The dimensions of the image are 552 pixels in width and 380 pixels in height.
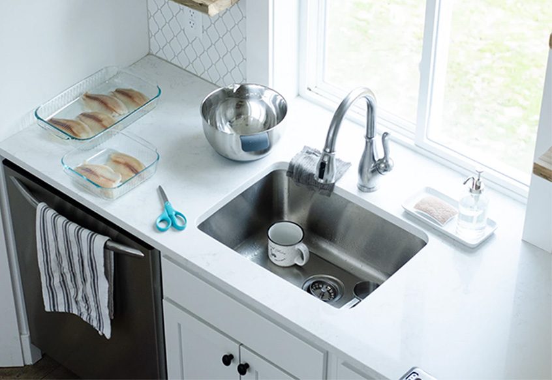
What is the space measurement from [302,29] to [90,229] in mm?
927

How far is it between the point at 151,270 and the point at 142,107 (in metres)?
0.60

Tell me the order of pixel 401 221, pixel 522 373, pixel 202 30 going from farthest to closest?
pixel 202 30, pixel 401 221, pixel 522 373

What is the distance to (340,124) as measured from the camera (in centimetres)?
189

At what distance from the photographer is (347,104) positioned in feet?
6.16

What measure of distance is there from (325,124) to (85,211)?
808 millimetres

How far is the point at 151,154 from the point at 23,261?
642 mm

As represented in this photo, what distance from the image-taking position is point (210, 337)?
6.93ft

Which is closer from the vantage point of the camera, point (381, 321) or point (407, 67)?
point (381, 321)

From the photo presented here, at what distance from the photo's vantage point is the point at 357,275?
7.44 ft

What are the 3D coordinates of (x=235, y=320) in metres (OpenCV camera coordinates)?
(-0.11, 0.35, 1.99)

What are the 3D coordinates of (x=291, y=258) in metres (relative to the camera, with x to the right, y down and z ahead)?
(0.05, 0.20, 2.23)

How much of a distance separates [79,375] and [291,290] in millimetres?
1174

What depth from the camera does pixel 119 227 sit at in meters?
2.15

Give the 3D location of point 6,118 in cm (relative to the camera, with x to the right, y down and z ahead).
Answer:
(-83, -22, 231)

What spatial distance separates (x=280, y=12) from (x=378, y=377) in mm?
1194

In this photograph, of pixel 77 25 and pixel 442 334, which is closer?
pixel 442 334

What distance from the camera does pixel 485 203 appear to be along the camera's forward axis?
6.46ft

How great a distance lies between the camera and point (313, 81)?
8.39 ft

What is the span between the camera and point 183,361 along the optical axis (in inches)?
90.0

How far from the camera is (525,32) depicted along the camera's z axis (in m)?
2.64

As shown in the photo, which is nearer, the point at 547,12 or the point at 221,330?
the point at 221,330

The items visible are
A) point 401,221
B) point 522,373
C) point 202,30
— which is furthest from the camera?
point 202,30
